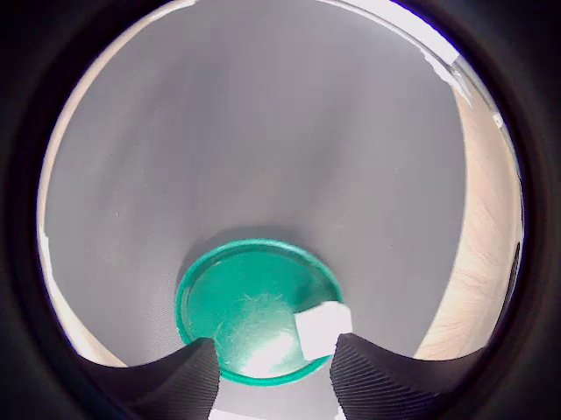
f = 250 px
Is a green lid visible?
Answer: Yes.
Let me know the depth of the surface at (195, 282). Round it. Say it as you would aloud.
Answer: Eleven centimetres.
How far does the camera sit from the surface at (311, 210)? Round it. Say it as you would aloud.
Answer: Twelve centimetres.
